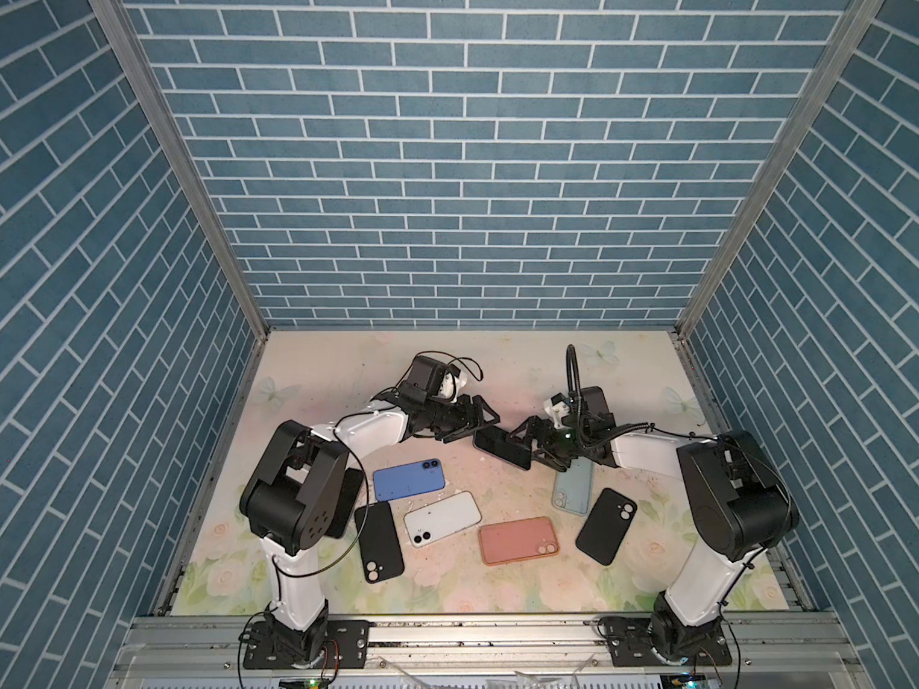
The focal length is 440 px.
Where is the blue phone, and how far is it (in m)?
(397, 481), 0.954 m
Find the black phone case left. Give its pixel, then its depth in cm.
(380, 545), 85.9 cm
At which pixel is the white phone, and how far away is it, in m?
(452, 513), 0.902 m
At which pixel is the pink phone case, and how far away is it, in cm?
(512, 541), 87.1 cm
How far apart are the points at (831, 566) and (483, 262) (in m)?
0.920
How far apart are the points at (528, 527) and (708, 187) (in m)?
0.815
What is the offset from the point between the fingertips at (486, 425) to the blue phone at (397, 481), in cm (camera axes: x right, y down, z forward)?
-19.0, 12.6, 3.4
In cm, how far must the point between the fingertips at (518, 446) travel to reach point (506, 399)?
15.8
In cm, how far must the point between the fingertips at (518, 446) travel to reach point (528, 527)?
16.6
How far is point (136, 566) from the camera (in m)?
0.782
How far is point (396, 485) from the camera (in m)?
0.941
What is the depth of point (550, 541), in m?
0.869
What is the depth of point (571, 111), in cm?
83.6
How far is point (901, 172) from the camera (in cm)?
66.1
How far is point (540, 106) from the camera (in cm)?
83.1
